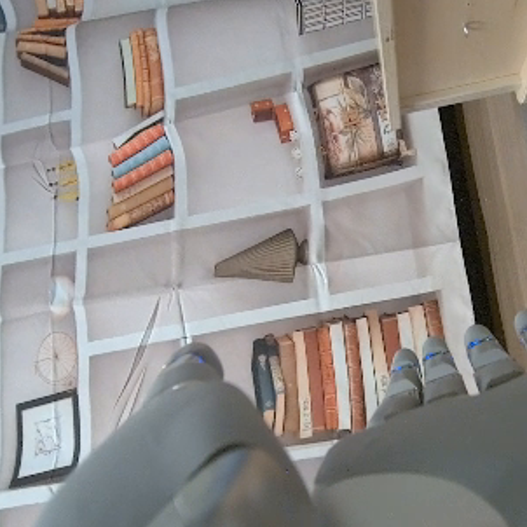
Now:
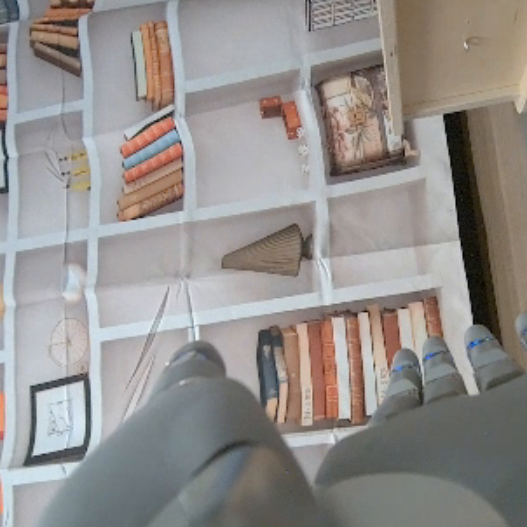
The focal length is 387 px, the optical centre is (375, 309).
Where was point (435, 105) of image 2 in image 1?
[433, 97]
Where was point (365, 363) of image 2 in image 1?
[365, 371]
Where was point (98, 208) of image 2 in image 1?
[87, 218]
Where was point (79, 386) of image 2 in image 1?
[67, 403]
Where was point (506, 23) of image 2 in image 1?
[507, 5]
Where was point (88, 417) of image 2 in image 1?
[76, 436]
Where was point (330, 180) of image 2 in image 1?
[325, 183]
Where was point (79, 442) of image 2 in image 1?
[67, 461]
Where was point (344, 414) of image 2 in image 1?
[344, 424]
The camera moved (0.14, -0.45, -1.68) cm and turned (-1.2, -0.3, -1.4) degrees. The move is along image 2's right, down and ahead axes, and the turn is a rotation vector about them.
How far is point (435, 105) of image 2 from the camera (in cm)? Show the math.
In image 1: (433, 97)
Lens distortion: small, but non-square pixels can throw off triangulation
Depth by eye ≈ 30.0 cm
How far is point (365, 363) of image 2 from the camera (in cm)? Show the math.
In image 1: (365, 371)
Lens distortion: small
Without the rotation = (365, 371) rotated by (1.2, 0.3, 1.4) degrees = (366, 362)
Disparity in x = 366 − 365 = 1 px, too small to triangulate
Depth by eye ≈ 51.1 cm
